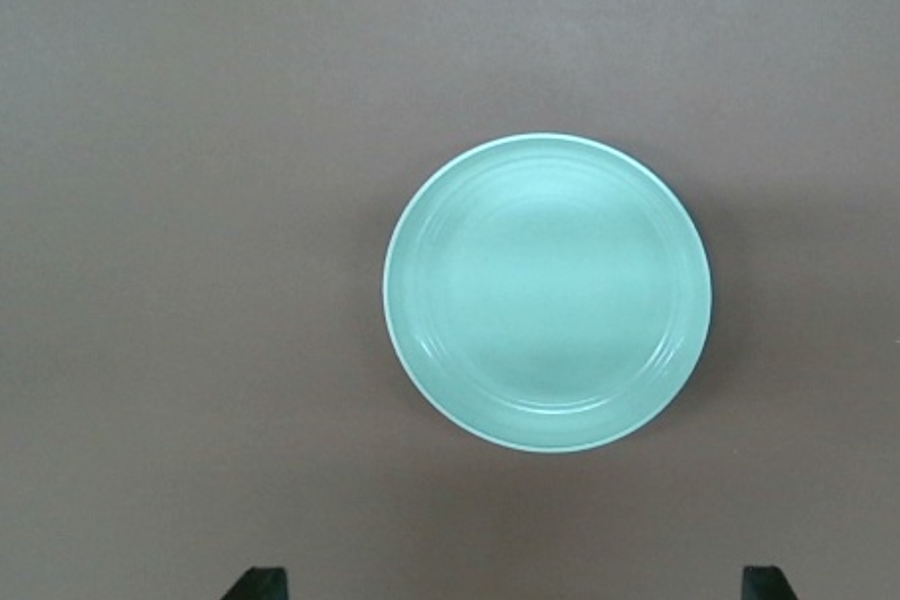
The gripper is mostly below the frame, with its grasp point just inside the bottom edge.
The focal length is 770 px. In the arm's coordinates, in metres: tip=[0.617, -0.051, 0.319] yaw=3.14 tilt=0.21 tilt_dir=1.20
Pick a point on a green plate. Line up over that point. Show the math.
Green plate: pixel (548, 270)
Where the gripper would land: (587, 249)
Offset right in the image ~ -0.024 m
Offset up in the image ~ -0.013 m
Image right, in the arm's axes = (cos(yaw), sin(yaw)) = (cos(3.14), sin(3.14)) = (-1.000, 0.002)
Image up, in the arm's axes = (-sin(yaw), cos(yaw)) = (-0.002, -1.000)
Move = offset right * image right + offset up * image up = -0.024 * (-1.000, 0.002) + (-0.013) * (-0.002, -1.000) = (0.024, 0.013) m
New position = tip + move = (0.617, -0.051) + (0.024, 0.013) = (0.641, -0.038) m
Distance to move = sqrt(0.024**2 + 0.013**2) = 0.027 m
Lined up before the move (within 0.02 m)? 0.027 >= 0.02, so no
